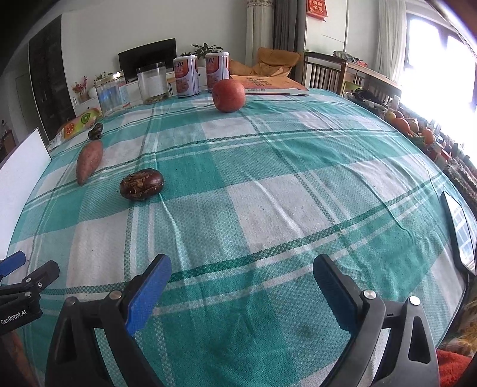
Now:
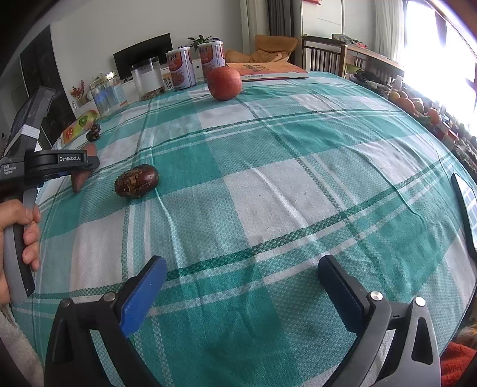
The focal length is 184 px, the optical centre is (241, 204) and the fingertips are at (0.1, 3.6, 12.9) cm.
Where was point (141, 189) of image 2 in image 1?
[147, 192]
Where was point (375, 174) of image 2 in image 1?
[367, 191]
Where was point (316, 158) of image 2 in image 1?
[313, 175]
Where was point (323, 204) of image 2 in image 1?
[318, 217]
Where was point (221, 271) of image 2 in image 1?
[224, 275]
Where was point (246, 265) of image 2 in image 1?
[247, 270]
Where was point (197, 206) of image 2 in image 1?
[201, 213]
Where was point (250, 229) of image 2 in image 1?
[251, 238]
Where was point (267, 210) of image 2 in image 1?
[267, 221]
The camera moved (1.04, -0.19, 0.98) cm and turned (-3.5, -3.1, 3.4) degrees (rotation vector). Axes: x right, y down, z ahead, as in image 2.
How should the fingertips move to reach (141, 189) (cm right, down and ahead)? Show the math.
In image 1: (147, 192)
Lens distortion: too large to triangulate
Estimated depth ≈ 15.0 cm
Right of the camera ≈ -9.1 cm
Down from the camera ≈ -1.4 cm
Offset = (right, down, depth) - fingertips = (-9.1, -1.4, 15.0) - (0.1, 3.6, 12.9) = (-9.2, -5.0, 2.1) cm
Is that point where the fingertips would close? no
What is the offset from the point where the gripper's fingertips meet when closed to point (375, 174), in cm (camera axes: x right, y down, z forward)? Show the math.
In image 1: (367, 191)
Lens distortion: too large to triangulate
Estimated depth ≈ 15.9 cm
Right of the camera ≈ 14.6 cm
Down from the camera ≈ -3.3 cm
Offset = (right, down, depth) - fingertips = (14.6, -3.3, 15.9) - (0.1, 3.6, 12.9) = (14.5, -6.9, 3.0) cm
Is that point where the fingertips would close? no
